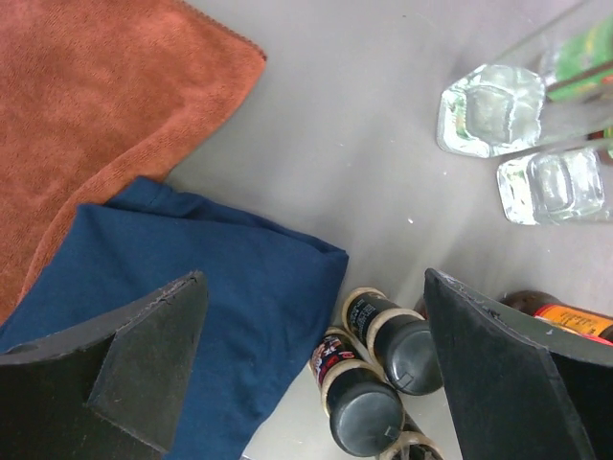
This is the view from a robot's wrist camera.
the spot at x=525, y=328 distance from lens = 8.6 cm
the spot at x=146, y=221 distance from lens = 23.5 cm
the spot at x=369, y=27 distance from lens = 29.3 cm
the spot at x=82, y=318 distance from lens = 20.3 cm
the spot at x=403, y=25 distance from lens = 29.7 cm
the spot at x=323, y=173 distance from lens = 29.1 cm
